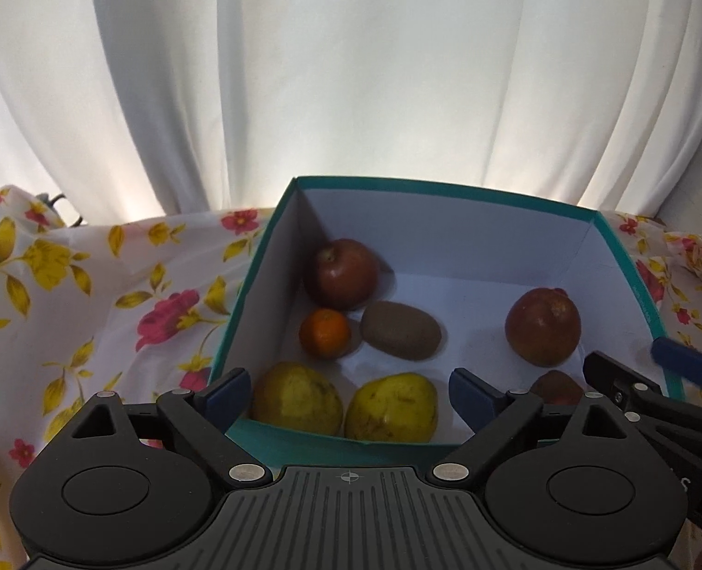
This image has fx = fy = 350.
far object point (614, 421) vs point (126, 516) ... point (614, 421)
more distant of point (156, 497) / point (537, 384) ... point (537, 384)
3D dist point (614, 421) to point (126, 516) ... 11.5 cm
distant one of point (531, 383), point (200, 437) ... point (531, 383)
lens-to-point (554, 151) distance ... 37.4 cm
